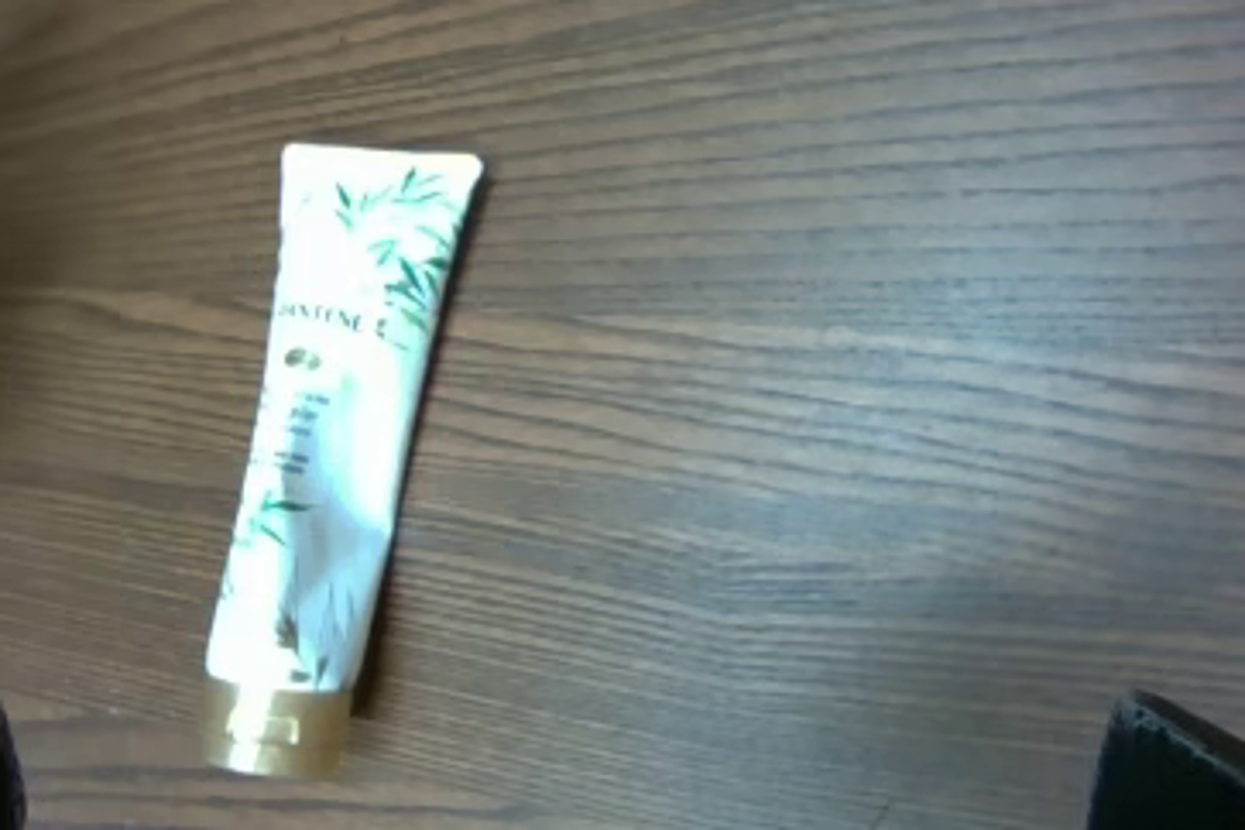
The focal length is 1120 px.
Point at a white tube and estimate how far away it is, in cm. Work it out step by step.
Pixel: (372, 200)
Edge pixels: (287, 771), (383, 151)
Size in pixels = √((383 − 287)² + (771 − 151)²) = 627 px
Real size ≈ 20.8 cm
Distance from the camera = focal length × real size / size in pixels = 1120 × 20.8 / 627 = 37.2 cm
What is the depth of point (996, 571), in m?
0.328
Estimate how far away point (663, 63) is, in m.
0.382
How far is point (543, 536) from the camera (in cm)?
37.6
